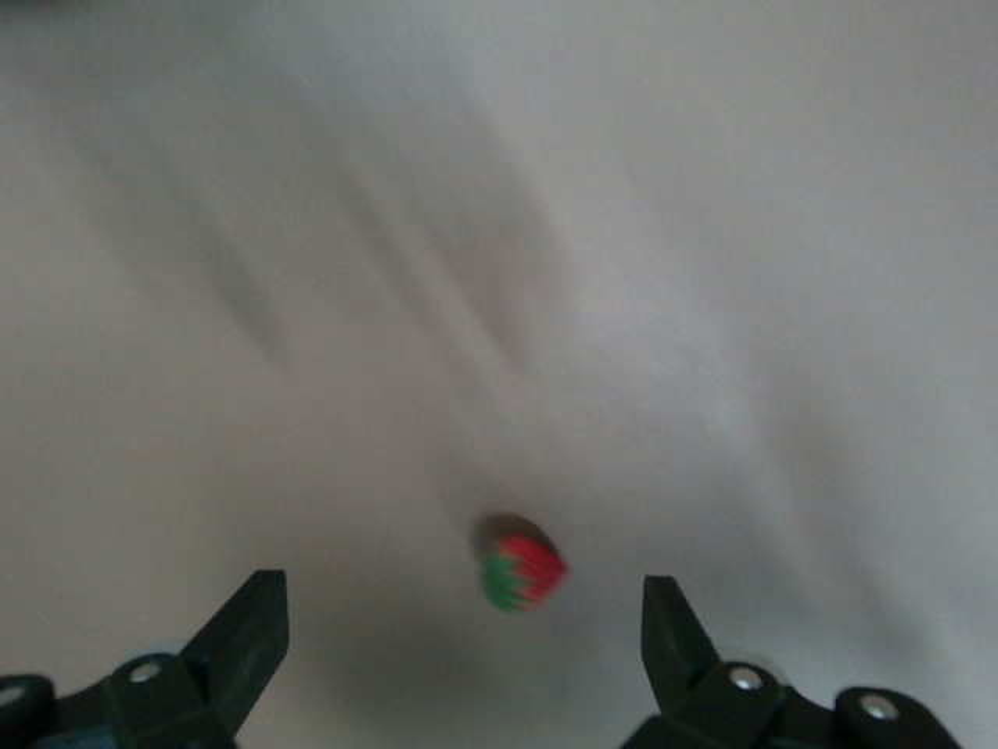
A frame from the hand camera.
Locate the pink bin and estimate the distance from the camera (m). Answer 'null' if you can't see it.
null
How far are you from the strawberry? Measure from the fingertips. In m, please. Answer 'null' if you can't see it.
0.099
